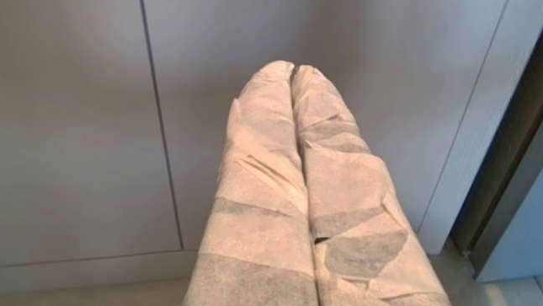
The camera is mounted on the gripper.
Is point (46, 289) less than 2 m from the camera? (Y/N)
=> Y.
distance camera point (278, 39)
Reply in plain English.
=> Point (278, 39) sits 0.690 m from the camera.
Which of point (183, 71) and point (166, 294) is at the front, depth-wise? Reply in plain English.
=> Between point (166, 294) and point (183, 71), the nearer to the camera turns out to be point (183, 71).
Is point (532, 251) at a shallower depth than point (425, 85)? (Y/N)
=> N.
What's the z-distance of point (205, 168) from the camera? Reply in plain English.
=> The photo places point (205, 168) at a depth of 0.854 m.
